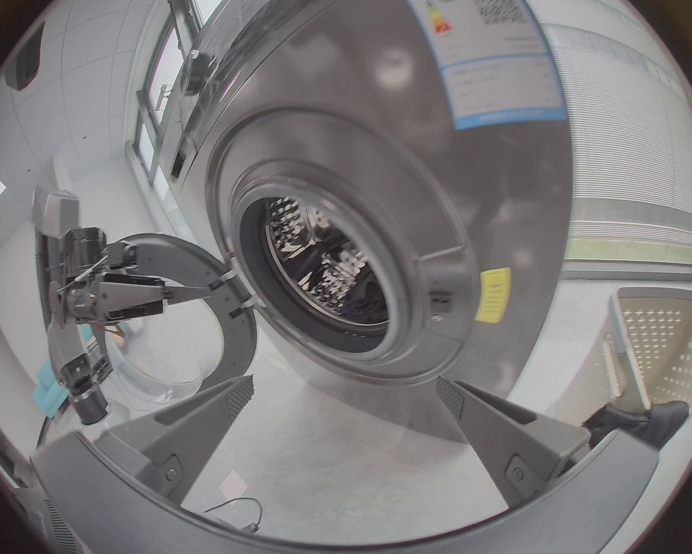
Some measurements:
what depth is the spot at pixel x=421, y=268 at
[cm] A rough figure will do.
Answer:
17
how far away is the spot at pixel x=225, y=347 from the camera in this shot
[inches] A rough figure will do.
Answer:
16
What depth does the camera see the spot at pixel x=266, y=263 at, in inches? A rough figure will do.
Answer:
16
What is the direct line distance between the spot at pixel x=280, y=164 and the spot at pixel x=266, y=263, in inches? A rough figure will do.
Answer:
10
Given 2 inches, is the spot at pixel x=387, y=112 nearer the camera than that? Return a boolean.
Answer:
False
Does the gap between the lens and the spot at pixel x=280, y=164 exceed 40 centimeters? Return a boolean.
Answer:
False
